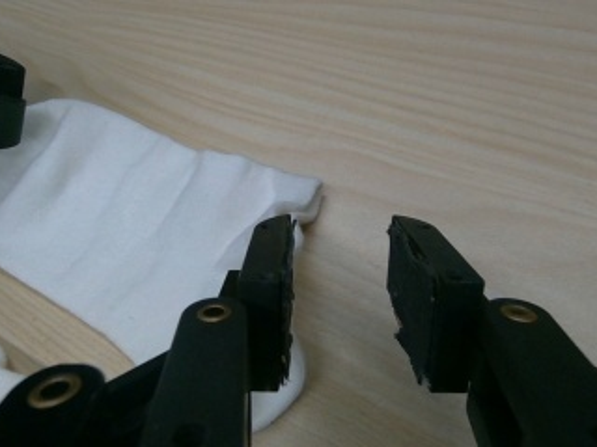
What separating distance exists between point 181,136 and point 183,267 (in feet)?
0.215

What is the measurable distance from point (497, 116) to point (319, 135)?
0.072 m

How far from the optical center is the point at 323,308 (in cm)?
13.6

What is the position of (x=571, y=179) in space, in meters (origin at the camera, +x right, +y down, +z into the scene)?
(0.098, -0.016, 0.142)

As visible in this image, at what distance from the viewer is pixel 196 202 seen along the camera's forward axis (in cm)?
16.3

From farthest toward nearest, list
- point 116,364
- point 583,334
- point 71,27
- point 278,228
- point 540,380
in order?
1. point 71,27
2. point 116,364
3. point 583,334
4. point 278,228
5. point 540,380

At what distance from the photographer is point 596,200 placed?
0.137m

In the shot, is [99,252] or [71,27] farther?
[71,27]

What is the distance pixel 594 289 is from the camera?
12.3 cm

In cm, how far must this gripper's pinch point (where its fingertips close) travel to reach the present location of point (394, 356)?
4.2

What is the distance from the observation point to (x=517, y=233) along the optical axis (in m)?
0.136

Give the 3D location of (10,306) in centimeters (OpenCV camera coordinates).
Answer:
(-11.2, 3.2, 15.8)

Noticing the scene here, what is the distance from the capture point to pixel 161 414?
0.049 m

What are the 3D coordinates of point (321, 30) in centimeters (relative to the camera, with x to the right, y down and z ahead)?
(1.2, -9.8, 20.4)

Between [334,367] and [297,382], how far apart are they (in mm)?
12

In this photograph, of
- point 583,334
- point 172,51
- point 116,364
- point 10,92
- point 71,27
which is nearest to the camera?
point 583,334

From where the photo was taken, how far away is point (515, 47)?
17.6 centimetres

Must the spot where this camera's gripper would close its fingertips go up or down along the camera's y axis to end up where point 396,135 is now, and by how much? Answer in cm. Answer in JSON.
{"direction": "up", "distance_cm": 4.3}

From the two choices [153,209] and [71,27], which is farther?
[71,27]

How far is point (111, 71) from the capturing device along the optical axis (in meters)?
0.218

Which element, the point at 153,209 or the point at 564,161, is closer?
the point at 564,161

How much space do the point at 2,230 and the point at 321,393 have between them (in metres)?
0.154

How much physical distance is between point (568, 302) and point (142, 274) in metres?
0.146

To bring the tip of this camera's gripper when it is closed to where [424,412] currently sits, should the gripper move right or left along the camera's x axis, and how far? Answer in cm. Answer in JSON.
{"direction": "right", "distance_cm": 2.6}

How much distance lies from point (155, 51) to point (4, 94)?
2.95 inches

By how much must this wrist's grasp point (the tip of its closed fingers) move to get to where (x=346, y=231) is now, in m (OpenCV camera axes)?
(0.007, -0.003, 0.036)

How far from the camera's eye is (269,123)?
0.180m
